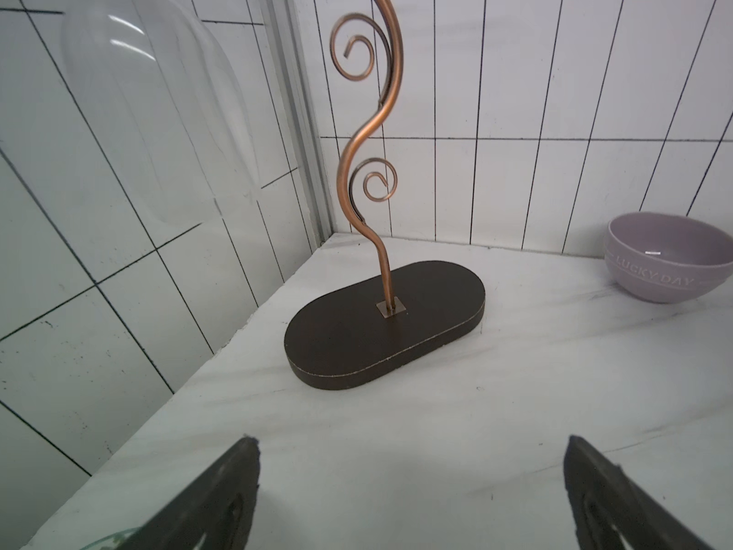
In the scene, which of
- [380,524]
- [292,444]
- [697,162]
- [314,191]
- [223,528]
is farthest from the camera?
[314,191]

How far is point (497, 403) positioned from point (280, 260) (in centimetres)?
36.0

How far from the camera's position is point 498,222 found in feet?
1.43

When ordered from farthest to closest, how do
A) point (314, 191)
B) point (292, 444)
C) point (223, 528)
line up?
point (314, 191)
point (292, 444)
point (223, 528)

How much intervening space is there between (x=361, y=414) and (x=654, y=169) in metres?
0.42

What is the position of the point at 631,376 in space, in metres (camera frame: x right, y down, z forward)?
(0.223, 0.079, 0.234)

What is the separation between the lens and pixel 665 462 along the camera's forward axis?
18.3 cm

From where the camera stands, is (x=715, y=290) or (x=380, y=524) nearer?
(x=380, y=524)

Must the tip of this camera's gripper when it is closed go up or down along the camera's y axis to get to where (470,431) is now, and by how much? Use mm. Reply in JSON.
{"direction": "down", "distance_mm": 59}

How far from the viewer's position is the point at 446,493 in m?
0.20

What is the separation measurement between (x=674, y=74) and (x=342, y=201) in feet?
1.20

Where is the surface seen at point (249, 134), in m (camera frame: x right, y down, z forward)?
(-0.145, -0.167, 0.414)

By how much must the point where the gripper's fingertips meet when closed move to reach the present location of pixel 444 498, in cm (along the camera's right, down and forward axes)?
(3.9, 8.4, 9.9)

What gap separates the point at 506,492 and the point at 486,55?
409mm

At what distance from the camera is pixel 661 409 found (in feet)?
0.69

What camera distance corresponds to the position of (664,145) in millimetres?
314

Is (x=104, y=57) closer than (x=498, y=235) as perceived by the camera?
Yes

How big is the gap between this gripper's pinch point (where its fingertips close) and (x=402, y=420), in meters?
0.16

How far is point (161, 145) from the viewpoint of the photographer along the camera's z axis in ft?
1.06

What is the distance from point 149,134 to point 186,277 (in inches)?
5.21

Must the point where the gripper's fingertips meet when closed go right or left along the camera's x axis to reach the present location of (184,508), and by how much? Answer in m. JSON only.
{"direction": "left", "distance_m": 0.051}

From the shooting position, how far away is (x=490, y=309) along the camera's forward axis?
1.048 feet

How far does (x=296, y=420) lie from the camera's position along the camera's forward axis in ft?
0.84

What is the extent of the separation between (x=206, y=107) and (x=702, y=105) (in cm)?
52.9

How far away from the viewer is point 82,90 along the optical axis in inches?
10.52

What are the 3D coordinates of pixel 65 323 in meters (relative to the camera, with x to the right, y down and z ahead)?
(-0.233, 0.035, 0.274)

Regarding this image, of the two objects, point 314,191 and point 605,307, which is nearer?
point 605,307
